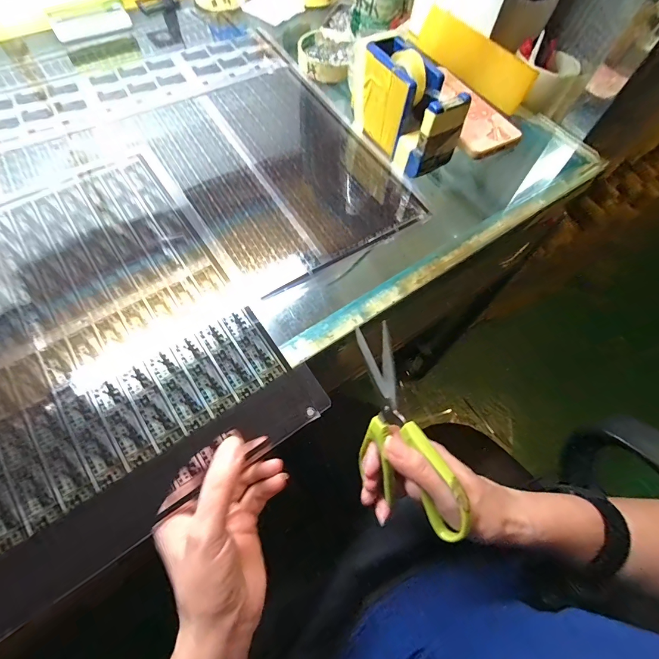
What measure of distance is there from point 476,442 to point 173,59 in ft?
2.311

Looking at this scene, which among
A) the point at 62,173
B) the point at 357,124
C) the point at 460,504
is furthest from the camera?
the point at 357,124

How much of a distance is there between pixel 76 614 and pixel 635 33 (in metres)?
0.719

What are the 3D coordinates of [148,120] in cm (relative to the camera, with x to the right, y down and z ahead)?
(-20.8, -24.0, 40.8)

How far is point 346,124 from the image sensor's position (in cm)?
42.8

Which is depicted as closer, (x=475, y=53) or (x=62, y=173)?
(x=62, y=173)

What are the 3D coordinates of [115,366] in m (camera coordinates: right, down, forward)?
(-0.165, 0.028, 0.274)

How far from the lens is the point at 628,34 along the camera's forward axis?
1.255 ft

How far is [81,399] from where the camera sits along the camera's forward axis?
0.261 m

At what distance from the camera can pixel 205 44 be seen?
1.606 ft

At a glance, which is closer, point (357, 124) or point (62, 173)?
point (62, 173)

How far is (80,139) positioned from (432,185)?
0.508 m

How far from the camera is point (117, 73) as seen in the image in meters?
0.449

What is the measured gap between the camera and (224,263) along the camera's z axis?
32.4 centimetres

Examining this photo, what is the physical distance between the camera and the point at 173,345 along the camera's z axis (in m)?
0.285

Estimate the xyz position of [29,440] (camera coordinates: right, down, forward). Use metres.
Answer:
(-0.210, 0.078, 0.248)

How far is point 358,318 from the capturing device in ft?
1.039

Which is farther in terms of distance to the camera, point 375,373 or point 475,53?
point 475,53

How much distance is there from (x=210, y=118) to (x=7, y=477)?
0.396 m

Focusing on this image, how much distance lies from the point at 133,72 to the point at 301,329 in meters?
0.428

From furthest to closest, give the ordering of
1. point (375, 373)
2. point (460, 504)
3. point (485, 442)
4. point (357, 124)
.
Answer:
point (485, 442) > point (357, 124) > point (375, 373) > point (460, 504)

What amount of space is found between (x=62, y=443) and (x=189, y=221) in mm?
212

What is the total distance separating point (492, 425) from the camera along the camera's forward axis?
1077 millimetres
